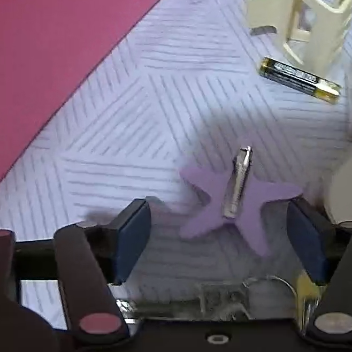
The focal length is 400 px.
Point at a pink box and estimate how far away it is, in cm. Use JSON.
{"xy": [35, 3], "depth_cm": 14.9}
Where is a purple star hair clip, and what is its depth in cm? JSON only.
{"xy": [255, 207], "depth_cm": 17.0}
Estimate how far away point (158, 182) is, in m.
0.18
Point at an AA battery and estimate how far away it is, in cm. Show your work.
Position in the image: (298, 78)
Edge pixels: (260, 64), (340, 96)
Size in pixels = √((340 - 260)² + (96 - 64)²) = 86 px
Physical size ≈ 4.5 cm
Depth = focal length × physical size / size in pixels = 400 × 4.5 / 86 = 20.9 cm
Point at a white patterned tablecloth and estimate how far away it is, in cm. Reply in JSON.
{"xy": [138, 111], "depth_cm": 20.1}
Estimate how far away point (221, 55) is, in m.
0.22
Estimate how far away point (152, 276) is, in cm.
15.6
